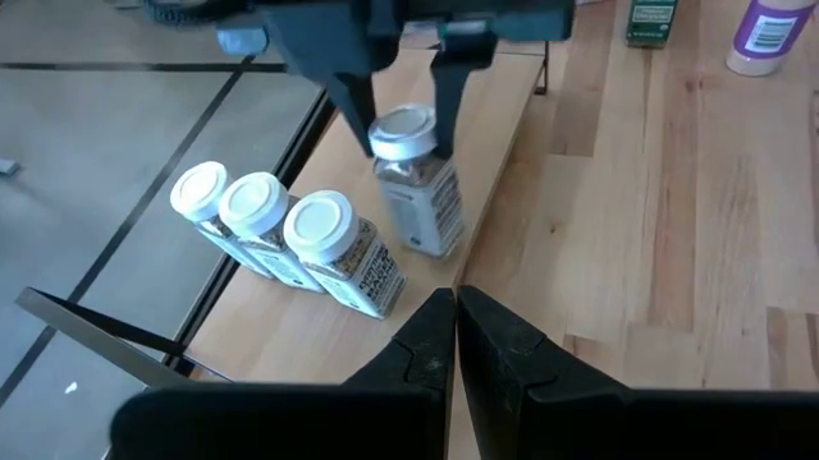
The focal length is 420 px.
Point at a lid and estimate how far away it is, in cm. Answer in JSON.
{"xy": [323, 219], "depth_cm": 24.5}
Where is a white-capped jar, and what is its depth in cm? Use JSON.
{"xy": [334, 240], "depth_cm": 23.6}
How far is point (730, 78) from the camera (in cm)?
40.9
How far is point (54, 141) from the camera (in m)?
2.317
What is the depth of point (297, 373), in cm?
31.4
